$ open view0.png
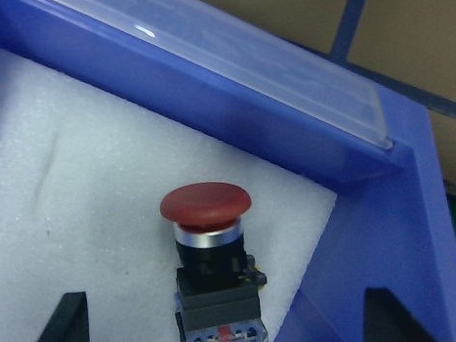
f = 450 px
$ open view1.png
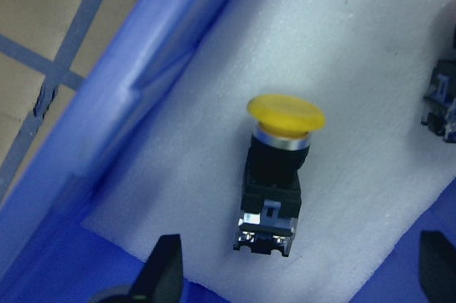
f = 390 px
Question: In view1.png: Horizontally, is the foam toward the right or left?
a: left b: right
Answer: b

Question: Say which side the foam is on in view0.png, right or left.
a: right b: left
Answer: b

